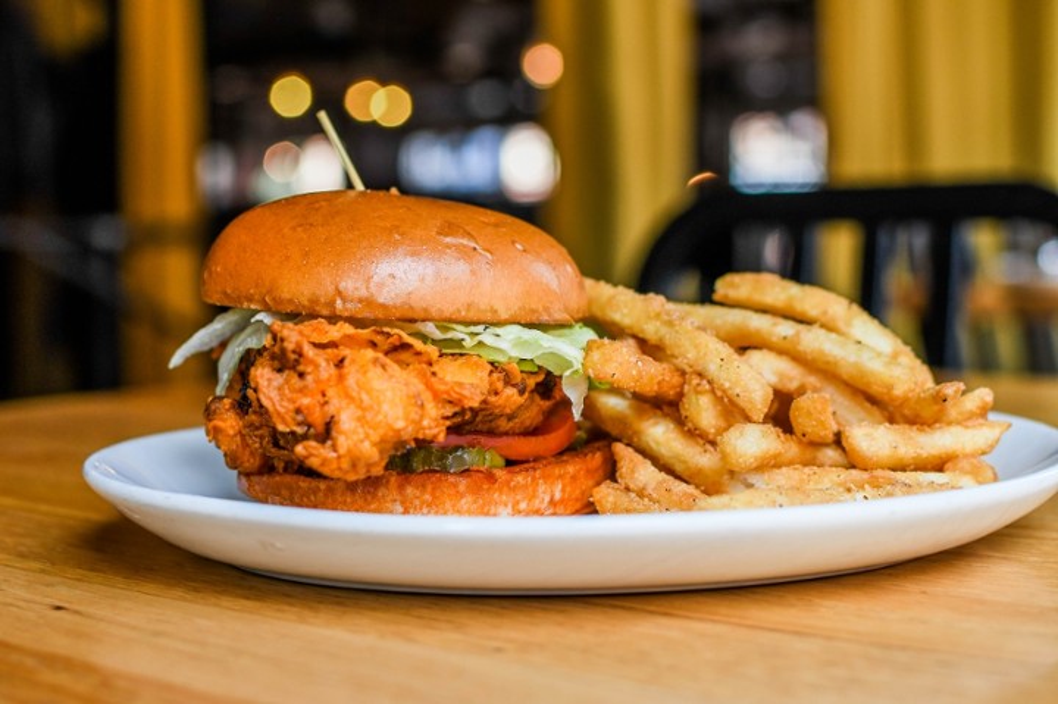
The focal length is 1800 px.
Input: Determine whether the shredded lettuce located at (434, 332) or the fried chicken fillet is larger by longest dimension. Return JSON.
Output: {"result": "shredded lettuce"}
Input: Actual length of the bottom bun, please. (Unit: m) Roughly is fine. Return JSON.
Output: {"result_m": 0.11}
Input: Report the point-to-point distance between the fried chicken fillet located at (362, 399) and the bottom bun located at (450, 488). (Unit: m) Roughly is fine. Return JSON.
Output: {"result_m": 0.05}
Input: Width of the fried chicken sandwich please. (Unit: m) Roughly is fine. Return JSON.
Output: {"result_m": 0.13}
